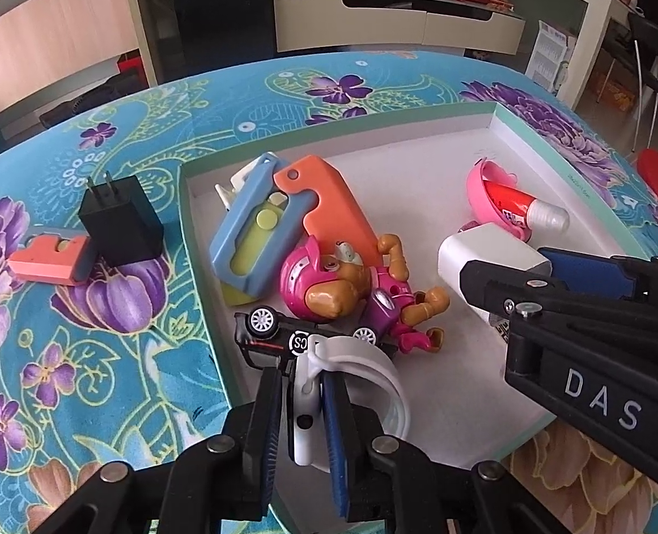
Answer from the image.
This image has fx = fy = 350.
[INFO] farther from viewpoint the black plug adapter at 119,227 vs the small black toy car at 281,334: the black plug adapter
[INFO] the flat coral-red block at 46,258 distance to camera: 176 mm
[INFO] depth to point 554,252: 141 mm
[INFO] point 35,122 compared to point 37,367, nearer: point 37,367
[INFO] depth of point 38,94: 1007 mm
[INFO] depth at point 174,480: 57 mm
